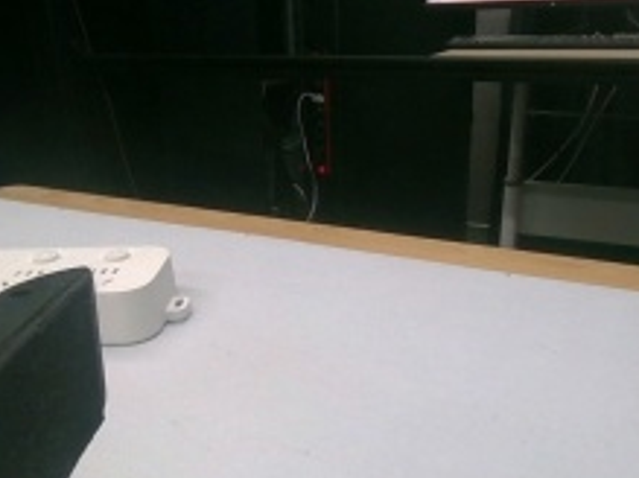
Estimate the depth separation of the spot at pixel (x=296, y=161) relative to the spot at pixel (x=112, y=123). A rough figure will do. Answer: 0.5 m
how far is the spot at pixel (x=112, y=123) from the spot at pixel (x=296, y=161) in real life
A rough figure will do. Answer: 0.7 m
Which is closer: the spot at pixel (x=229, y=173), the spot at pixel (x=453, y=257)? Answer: the spot at pixel (x=453, y=257)
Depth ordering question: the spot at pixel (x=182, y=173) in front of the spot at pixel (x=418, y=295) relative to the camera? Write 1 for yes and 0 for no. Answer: 0
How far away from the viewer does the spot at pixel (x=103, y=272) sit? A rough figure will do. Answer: 0.4 m
